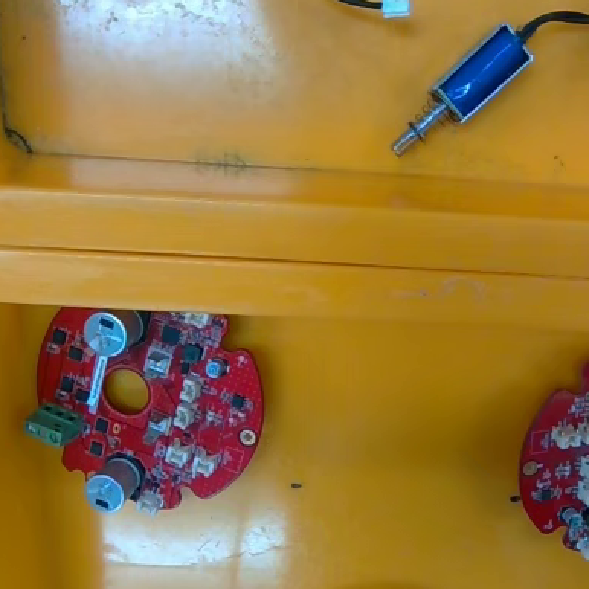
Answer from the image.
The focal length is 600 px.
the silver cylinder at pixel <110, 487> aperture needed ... 2 centimetres
